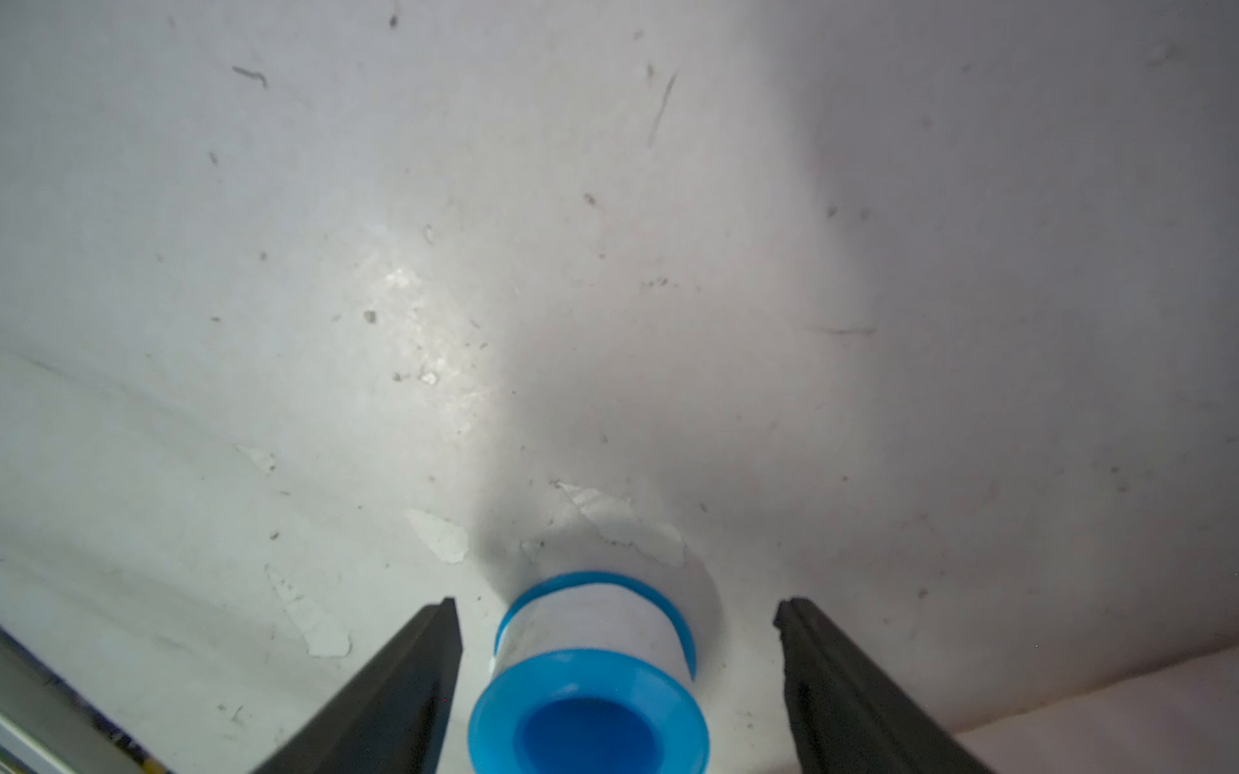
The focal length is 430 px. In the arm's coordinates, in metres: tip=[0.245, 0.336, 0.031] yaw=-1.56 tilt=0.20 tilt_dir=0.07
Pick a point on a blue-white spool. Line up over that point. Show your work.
Blue-white spool: pixel (608, 684)
Going straight down, the gripper lands at: (614, 626)
Offset right in the picture ≈ -0.001 m
Offset up in the picture ≈ -0.004 m
Picture right, in the arm's axes = (cos(yaw), sin(yaw)) = (cos(-1.56), sin(-1.56)) = (0.011, -1.000)
Picture up, in the arm's axes = (-sin(yaw), cos(yaw)) = (1.000, 0.011)
Move = offset right × picture right + offset up × picture up = -0.001 × (0.011, -1.000) + (-0.004) × (1.000, 0.011) = (-0.004, 0.001) m
New position = tip + move = (0.245, 0.336) + (-0.004, 0.001) = (0.241, 0.337) m
Length of the move = √((-0.004)² + 0.001²) = 0.004 m
Lined up to begin with (within 0.02 m)? 0.004 < 0.02, so yes
